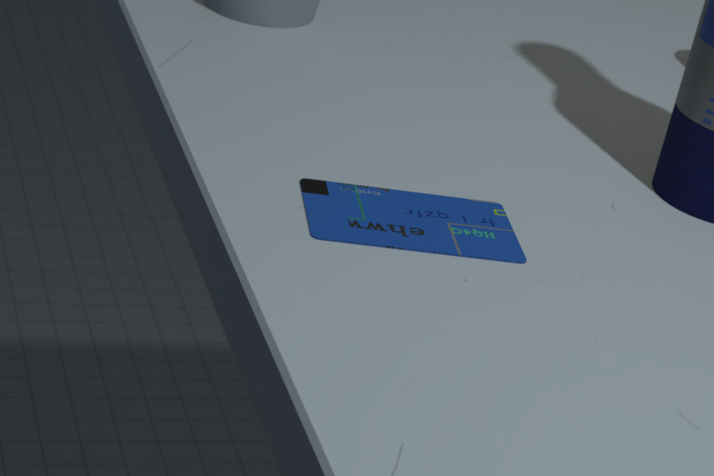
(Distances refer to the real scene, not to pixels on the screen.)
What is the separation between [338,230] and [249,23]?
0.760ft

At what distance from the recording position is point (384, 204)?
65.2 centimetres

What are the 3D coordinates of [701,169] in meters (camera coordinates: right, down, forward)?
(0.149, -0.030, 0.697)

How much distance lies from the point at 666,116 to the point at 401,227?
9.32 inches

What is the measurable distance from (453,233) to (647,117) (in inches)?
8.33

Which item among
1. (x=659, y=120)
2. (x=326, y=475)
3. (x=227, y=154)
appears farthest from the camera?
(x=659, y=120)

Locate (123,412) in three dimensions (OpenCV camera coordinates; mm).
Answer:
(-310, 232, 2148)

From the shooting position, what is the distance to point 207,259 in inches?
24.49

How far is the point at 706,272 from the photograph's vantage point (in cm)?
65.5

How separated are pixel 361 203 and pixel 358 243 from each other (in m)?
0.037

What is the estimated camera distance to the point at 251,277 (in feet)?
1.889

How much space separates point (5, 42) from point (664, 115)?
8.612 ft

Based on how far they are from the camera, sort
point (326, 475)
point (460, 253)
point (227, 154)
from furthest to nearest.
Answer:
point (227, 154), point (460, 253), point (326, 475)

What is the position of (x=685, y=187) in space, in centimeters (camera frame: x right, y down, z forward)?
(14.3, -2.2, 70.4)

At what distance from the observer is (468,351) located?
0.557 m

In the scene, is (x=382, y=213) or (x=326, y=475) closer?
(x=326, y=475)

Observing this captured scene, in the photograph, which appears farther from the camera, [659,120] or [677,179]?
[659,120]

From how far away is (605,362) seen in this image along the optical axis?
1.867ft

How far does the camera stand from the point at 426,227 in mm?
641

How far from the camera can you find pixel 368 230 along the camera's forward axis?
2.060 ft

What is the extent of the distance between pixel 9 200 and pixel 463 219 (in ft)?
6.828

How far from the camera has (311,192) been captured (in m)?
0.650
